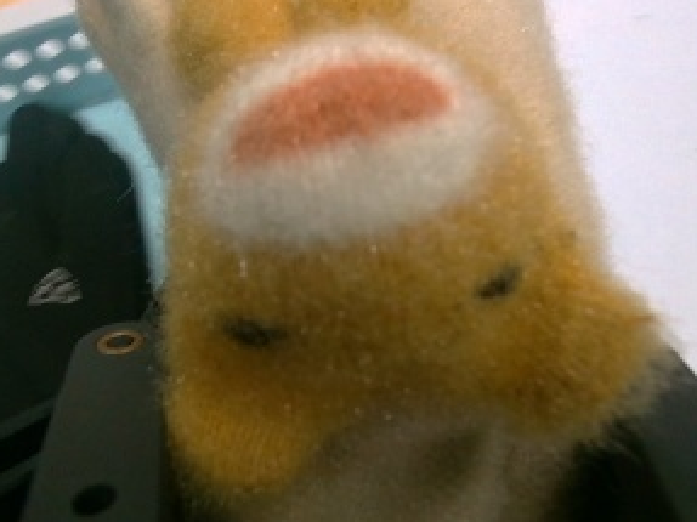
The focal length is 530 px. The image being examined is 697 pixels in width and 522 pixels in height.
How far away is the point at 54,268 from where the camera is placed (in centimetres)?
19.2

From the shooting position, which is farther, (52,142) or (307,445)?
(52,142)

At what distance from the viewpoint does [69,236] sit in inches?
7.78

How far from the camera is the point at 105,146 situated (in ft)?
0.724

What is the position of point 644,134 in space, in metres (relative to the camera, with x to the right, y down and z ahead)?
(0.140, -0.060, 0.260)

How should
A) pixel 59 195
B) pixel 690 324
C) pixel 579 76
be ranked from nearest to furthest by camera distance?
pixel 59 195
pixel 690 324
pixel 579 76

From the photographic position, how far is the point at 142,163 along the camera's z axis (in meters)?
0.242

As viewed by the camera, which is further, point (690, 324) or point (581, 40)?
point (581, 40)

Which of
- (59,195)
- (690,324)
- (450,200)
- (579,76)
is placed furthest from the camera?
(579,76)

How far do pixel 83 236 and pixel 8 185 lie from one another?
38mm

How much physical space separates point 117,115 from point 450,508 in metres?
0.244

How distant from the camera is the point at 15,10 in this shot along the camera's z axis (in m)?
0.265

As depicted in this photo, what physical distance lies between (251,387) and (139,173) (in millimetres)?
206

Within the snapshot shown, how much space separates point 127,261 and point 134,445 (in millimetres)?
160

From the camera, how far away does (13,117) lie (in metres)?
0.220

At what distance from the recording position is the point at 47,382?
0.578 feet

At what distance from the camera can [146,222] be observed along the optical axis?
230 millimetres

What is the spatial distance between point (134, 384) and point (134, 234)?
0.519 ft

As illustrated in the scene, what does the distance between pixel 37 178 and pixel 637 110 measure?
27.3cm

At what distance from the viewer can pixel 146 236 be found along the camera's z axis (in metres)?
0.228

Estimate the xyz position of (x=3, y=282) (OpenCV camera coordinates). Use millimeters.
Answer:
(-128, 8, 186)

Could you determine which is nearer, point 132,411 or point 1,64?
point 132,411

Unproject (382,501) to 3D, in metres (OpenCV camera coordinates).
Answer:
(0.004, 0.030, 0.066)
